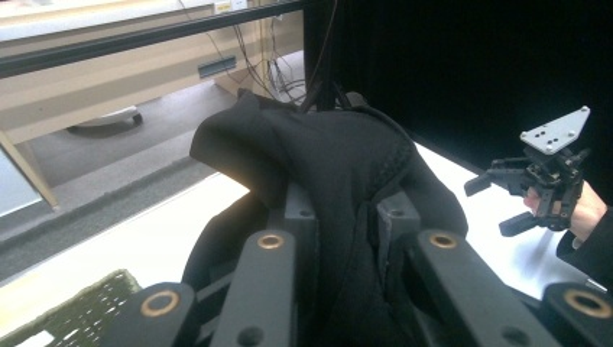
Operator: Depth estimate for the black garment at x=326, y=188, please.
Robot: About 9.0 cm.
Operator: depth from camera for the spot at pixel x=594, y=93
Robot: About 89.8 cm.
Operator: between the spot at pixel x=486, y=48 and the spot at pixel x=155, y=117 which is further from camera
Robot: The spot at pixel x=155, y=117.
